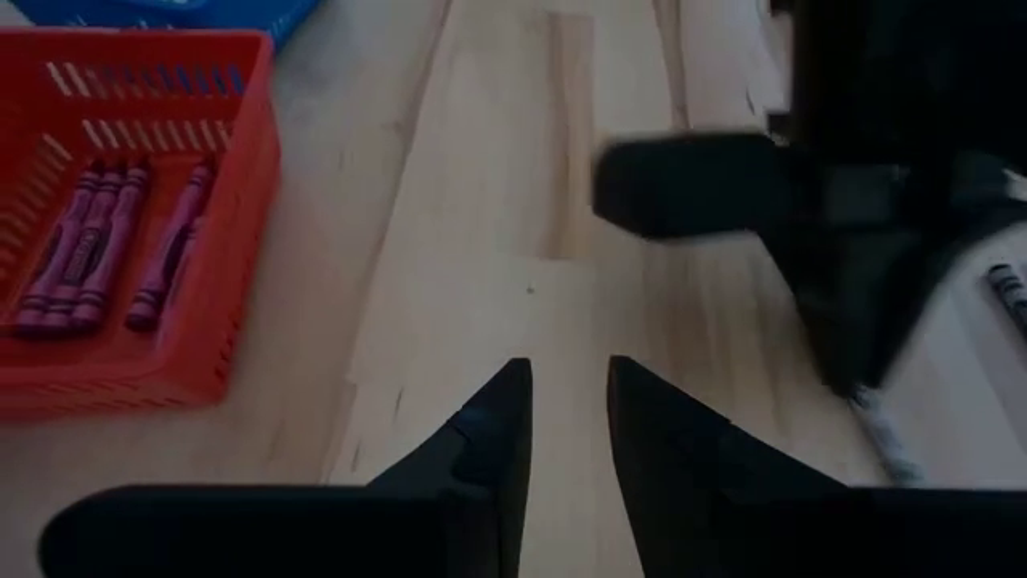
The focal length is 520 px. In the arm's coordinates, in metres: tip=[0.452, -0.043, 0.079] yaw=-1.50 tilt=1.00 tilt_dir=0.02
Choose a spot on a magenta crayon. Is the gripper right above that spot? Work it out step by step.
Magenta crayon: pixel (34, 304)
Spot straight below the gripper: (532, 490)
Error right in the picture ≈ -0.184 m
Error up in the picture ≈ 0.057 m
Picture right, in the arm's axes = (cos(yaw), sin(yaw)) = (cos(-1.50), sin(-1.50)) = (0.071, -0.997)
Picture up, in the arm's axes = (-sin(yaw), cos(yaw)) = (0.997, 0.071)
Move = error right * picture right + error up * picture up = -0.184 * (0.071, -0.997) + 0.057 * (0.997, 0.071) = (0.044, 0.187) m
Goal = tip + move = (0.452, -0.043) + (0.044, 0.187) = (0.496, 0.144) m
Length of the move = sqrt(0.044^2 + 0.187^2) = 0.192 m
Lined up (within 0.02 m)? 0.192 >= 0.02, so no
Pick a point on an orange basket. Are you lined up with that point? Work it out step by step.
Orange basket: pixel (116, 95)
Spot straight below the gripper: (532, 490)
Error right in the picture ≈ -0.179 m
Error up in the picture ≈ 0.144 m
Picture right, in the arm's axes = (cos(yaw), sin(yaw)) = (cos(-1.50), sin(-1.50)) = (0.071, -0.997)
Picture up, in the arm's axes = (-sin(yaw), cos(yaw)) = (0.997, 0.071)
Move = error right * picture right + error up * picture up = -0.179 * (0.071, -0.997) + 0.144 * (0.997, 0.071) = (0.131, 0.189) m
Goal = tip + move = (0.452, -0.043) + (0.131, 0.189) = (0.583, 0.146) m
Length of the move = sqrt(0.131^2 + 0.189^2) = 0.230 m
Lined up (within 0.02 m)? 0.230 >= 0.02, so no
